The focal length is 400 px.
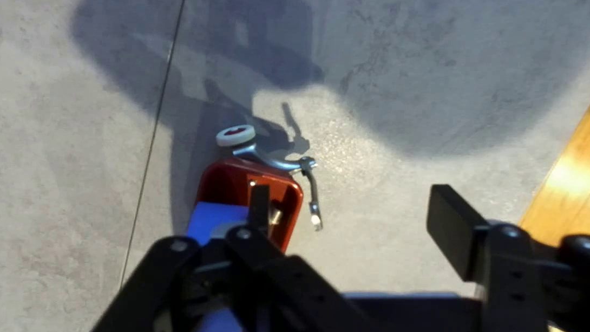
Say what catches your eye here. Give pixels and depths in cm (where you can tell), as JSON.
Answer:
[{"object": "red holder", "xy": [222, 183], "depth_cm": 19.7}, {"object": "blue roll", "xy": [214, 218]}]

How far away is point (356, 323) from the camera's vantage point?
0.077 m

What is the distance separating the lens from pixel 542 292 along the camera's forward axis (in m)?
0.092

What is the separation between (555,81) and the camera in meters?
0.221

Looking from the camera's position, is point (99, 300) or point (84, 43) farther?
point (99, 300)

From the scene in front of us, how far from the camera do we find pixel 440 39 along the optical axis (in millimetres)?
212

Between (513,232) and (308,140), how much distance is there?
0.124 meters

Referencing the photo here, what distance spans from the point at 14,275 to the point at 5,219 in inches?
1.59

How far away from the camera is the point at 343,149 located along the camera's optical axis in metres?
0.231

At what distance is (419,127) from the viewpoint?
0.747 ft

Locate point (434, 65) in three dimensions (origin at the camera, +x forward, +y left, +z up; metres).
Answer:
(0.216, -0.075, 0.054)

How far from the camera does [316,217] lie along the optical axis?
0.242 m

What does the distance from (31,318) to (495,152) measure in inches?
12.37

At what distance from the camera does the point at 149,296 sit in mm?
92

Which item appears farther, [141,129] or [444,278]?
[444,278]

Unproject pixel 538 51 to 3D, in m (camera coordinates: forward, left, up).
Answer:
(0.215, -0.128, 0.061)

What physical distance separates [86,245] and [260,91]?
0.147m

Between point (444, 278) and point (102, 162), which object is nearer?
point (102, 162)
